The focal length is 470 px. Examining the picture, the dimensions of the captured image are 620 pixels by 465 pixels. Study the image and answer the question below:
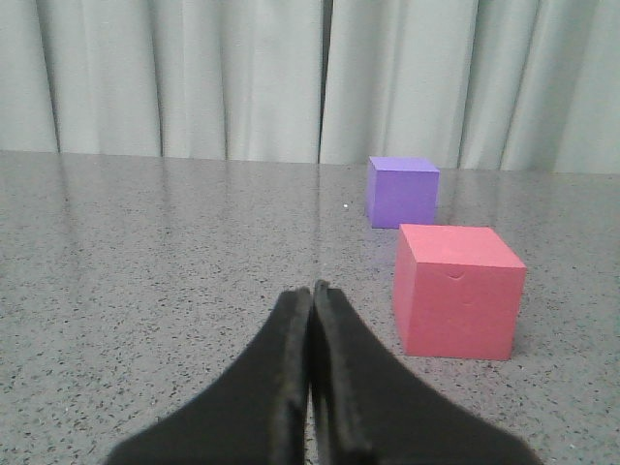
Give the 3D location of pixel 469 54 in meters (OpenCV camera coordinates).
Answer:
(0.221, -0.218, 0.667)

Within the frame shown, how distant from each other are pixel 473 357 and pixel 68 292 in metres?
0.271

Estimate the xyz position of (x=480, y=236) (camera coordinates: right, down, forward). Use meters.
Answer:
(0.105, 0.016, 0.297)

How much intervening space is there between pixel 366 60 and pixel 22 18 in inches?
18.98

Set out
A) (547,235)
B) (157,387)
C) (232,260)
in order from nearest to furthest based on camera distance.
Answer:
(157,387) → (232,260) → (547,235)

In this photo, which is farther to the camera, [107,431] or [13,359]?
[13,359]

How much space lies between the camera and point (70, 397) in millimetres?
237

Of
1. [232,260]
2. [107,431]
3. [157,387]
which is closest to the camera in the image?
[107,431]

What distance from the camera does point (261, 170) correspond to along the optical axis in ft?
2.222

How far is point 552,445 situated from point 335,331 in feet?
0.603

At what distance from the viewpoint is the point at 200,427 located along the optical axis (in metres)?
0.062

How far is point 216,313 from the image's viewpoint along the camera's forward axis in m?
0.314

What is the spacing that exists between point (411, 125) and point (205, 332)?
20.27 inches

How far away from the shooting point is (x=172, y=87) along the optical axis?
0.703m

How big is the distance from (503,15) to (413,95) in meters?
0.157

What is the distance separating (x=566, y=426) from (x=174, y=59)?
25.42 inches

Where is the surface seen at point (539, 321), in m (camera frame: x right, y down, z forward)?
(0.152, 0.073, 0.319)

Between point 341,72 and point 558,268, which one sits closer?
point 558,268

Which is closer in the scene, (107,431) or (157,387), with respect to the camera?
(107,431)

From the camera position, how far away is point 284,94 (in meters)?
0.704

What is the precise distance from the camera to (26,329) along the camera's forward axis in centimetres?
29.0

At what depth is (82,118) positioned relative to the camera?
0.715 m

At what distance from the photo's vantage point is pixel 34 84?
2.261 feet
